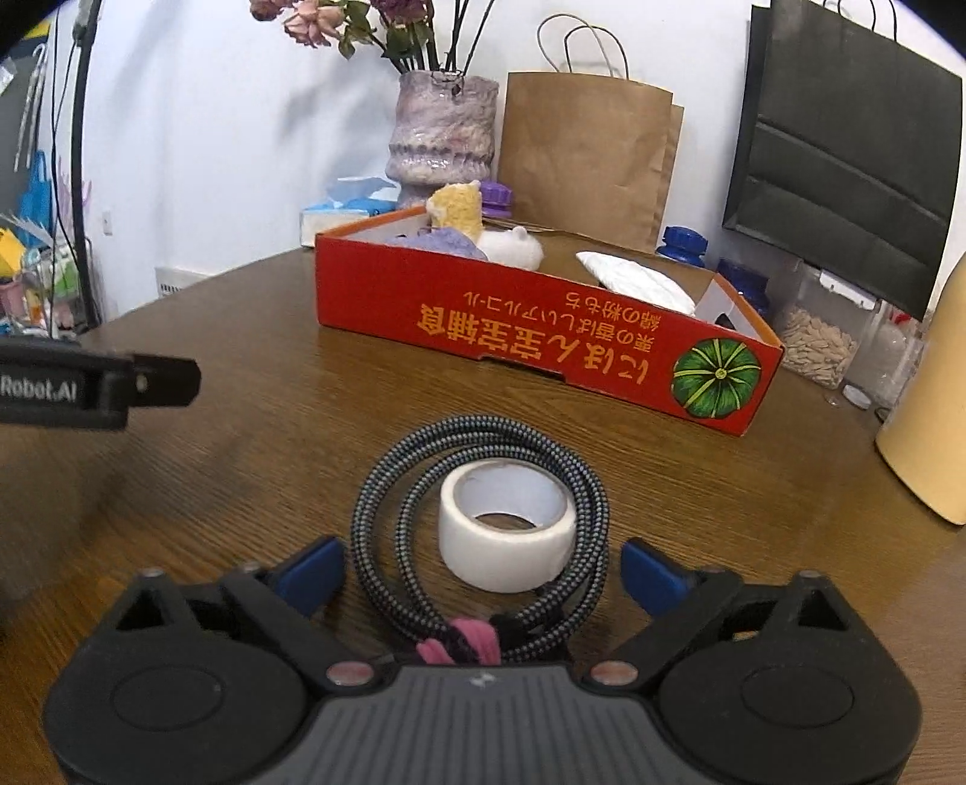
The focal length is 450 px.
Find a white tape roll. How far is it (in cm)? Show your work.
Position in the image: (494, 560)
Edges: (439, 526), (575, 526)
Size in pixels = 575 - 439 = 136 px
True size ≈ 4.5 cm
Depth = focal length · true size / size in pixels = 450 · 4.5 / 136 = 14.9 cm
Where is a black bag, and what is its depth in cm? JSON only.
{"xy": [837, 205], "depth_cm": 29.8}
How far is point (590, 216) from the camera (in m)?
0.448
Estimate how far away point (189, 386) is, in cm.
13.9
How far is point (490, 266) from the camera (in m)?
0.255
